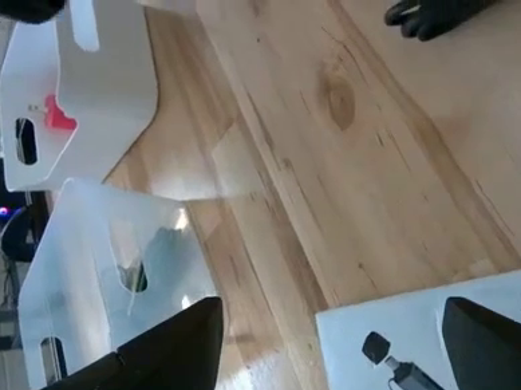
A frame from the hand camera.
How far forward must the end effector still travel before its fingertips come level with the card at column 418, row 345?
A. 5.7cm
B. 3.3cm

A.

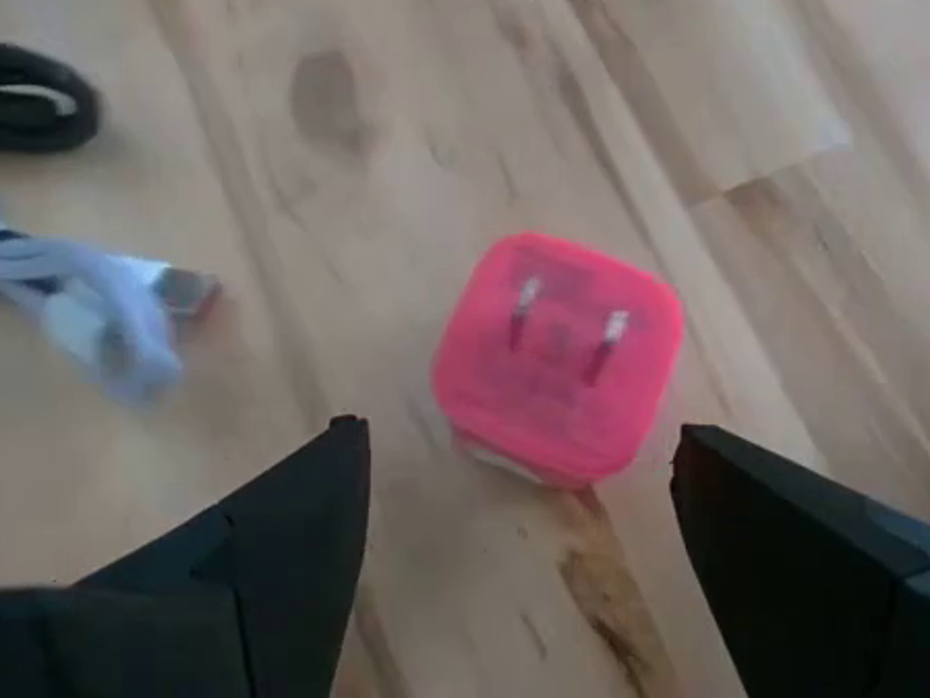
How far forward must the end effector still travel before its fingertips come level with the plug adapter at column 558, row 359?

1.0cm

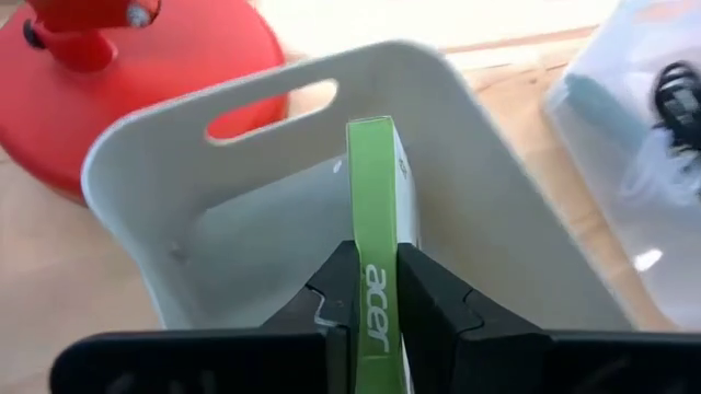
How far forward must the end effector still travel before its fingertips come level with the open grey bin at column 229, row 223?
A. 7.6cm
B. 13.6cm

A.

